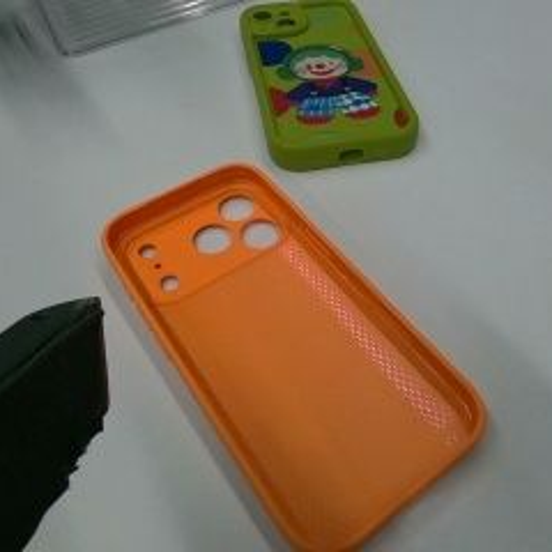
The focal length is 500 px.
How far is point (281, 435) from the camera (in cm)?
16.2
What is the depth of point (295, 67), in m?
0.279
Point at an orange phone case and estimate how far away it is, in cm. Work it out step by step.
Pixel: (295, 346)
Endpoints: (202, 411), (359, 277)
Apparent size = sqrt((359 - 202)^2 + (411 - 277)^2) = 206 px
True size: about 7.7 cm
Distance from the camera = focal length * true size / apparent size = 500 * 7.7 / 206 = 18.7 cm
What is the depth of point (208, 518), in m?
0.150
